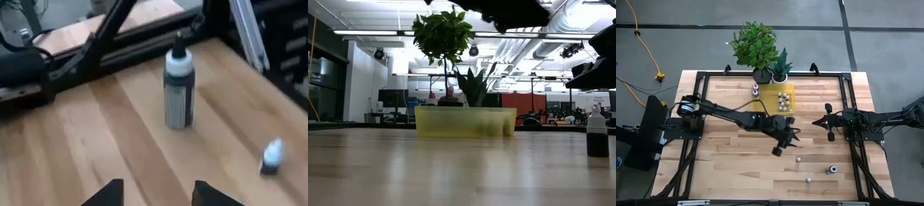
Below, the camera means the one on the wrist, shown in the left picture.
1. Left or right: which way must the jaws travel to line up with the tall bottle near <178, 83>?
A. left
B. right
B
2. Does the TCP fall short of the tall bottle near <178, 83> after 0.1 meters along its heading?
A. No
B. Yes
B
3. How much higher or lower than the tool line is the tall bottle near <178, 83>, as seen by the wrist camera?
0.012 meters up.
